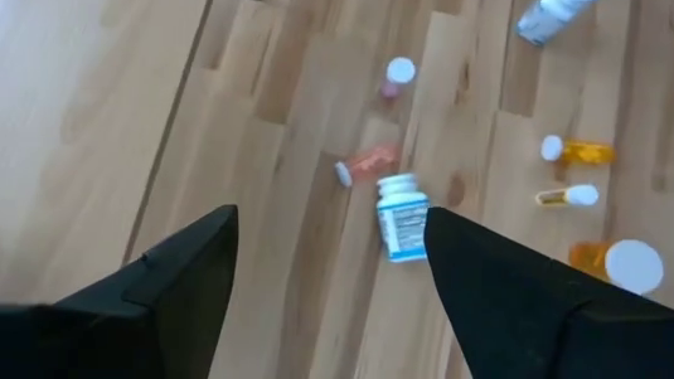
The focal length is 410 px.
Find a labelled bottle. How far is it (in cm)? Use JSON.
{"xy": [570, 151], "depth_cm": 42.7}
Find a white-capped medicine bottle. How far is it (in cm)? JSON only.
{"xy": [402, 207], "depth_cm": 39.7}
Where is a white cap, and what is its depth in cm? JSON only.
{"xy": [634, 265], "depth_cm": 35.5}
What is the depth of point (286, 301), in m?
0.419
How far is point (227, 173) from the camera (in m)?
0.446
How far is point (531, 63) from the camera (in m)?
0.460
